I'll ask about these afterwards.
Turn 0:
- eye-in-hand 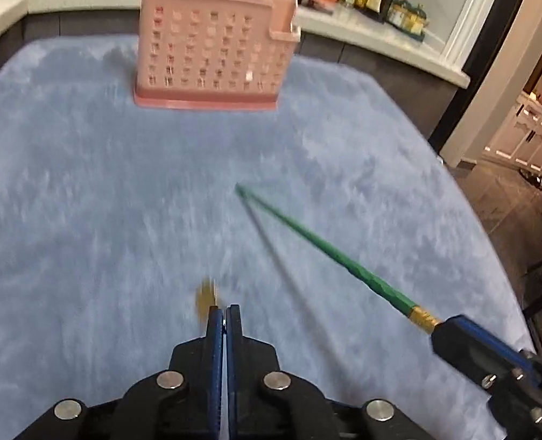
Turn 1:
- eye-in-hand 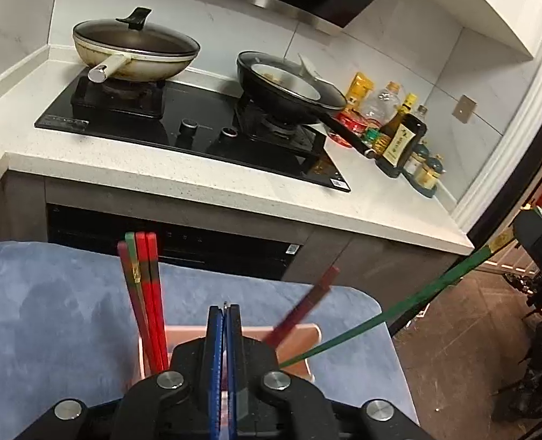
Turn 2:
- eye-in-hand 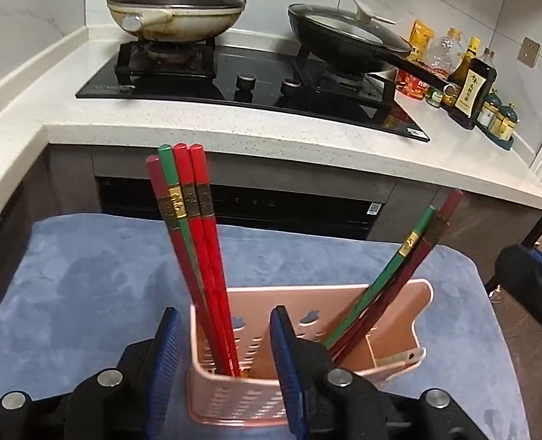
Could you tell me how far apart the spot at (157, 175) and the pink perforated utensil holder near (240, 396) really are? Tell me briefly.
Estimated: 0.147 metres.
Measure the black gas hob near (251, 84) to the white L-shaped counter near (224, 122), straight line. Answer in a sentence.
They're about 0.134 metres apart.
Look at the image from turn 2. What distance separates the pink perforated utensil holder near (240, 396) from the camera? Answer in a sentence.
That's 0.192 metres.
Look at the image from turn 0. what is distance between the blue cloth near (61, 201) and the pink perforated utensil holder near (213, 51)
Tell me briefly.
approx 0.224 metres
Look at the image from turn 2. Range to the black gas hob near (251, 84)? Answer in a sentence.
I'd estimate 0.618 metres.
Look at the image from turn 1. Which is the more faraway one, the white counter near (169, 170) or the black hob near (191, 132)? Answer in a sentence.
The black hob is deeper.
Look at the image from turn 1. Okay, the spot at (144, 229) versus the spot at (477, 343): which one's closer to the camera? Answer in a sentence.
The spot at (144, 229) is nearer the lens.
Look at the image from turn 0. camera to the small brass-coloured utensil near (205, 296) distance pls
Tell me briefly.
Approximately 0.229 metres.
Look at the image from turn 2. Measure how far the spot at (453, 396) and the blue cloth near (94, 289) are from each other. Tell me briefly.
roughly 0.455 metres
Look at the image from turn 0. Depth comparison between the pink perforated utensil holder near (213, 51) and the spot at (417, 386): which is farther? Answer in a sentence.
The pink perforated utensil holder near (213, 51) sits farther back.
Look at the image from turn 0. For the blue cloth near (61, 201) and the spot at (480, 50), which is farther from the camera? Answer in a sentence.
The spot at (480, 50) is the farther one.
